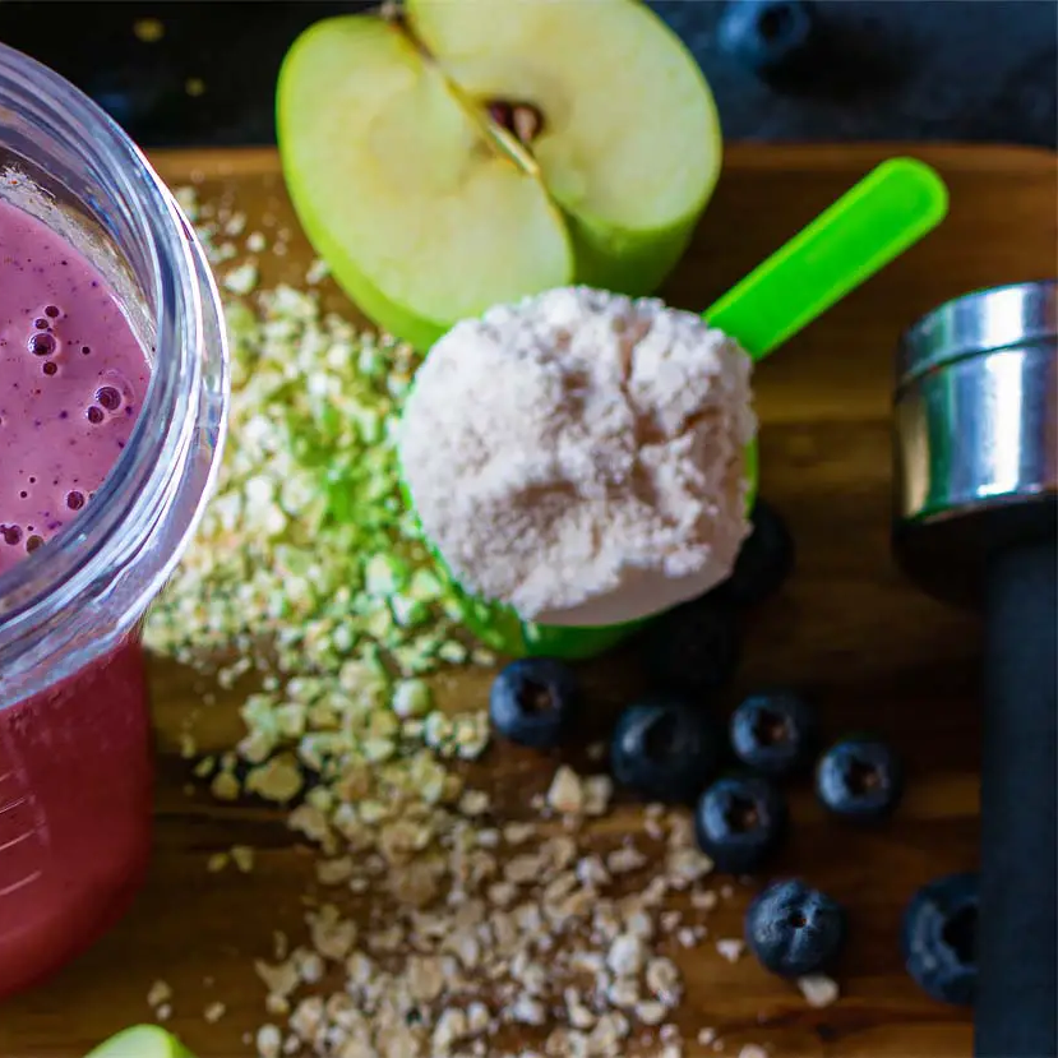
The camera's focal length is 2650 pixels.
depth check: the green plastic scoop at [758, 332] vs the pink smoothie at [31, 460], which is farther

the green plastic scoop

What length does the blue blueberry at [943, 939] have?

20mm

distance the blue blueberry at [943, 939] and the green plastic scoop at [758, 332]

99mm

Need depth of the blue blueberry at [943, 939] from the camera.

411mm

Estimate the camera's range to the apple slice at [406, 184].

426mm

